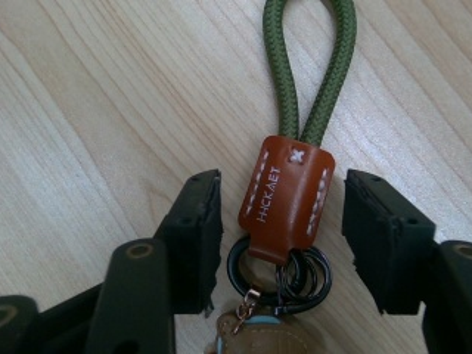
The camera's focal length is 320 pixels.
Taking its longest dimension, the orange leather tag located at (292, 174) measures about 1.5 inches.
The width of the orange leather tag located at (292, 174) is 1.0 inches.
